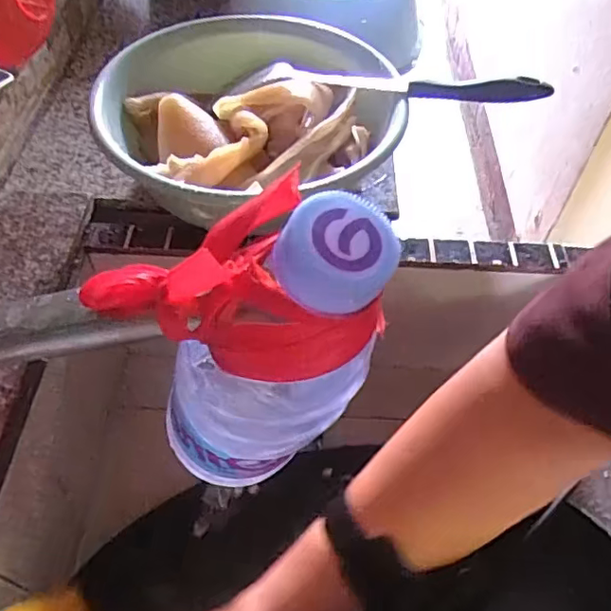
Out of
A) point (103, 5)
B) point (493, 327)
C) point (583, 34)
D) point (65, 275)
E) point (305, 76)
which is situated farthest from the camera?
point (583, 34)

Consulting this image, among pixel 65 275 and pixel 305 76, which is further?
pixel 305 76

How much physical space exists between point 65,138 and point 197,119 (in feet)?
0.62

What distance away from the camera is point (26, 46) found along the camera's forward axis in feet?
1.62

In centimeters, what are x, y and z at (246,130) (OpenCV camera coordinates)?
(-5.7, -17.1, 55.4)

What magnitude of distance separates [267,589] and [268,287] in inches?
9.99

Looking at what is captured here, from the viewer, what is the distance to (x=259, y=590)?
353mm

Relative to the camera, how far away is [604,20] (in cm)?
104.2

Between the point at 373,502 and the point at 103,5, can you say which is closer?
the point at 373,502

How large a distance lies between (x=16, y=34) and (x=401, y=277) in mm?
416

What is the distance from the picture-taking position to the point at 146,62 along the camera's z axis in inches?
23.86

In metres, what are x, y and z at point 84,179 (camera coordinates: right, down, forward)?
(-0.239, -0.137, 0.614)

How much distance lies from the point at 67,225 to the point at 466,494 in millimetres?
441

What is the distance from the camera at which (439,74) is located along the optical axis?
2135mm

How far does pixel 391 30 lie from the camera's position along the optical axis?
2.424 feet

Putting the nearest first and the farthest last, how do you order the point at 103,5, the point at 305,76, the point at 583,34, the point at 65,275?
the point at 65,275 → the point at 305,76 → the point at 103,5 → the point at 583,34

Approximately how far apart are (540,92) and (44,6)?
1.479 feet

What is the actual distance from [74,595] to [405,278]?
0.40 m

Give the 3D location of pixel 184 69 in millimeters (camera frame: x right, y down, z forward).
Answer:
(-140, -272, 648)

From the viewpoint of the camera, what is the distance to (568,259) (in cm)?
58.0

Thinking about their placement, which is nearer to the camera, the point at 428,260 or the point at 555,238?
the point at 428,260

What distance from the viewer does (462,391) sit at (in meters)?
0.31

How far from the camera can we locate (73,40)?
0.75 metres
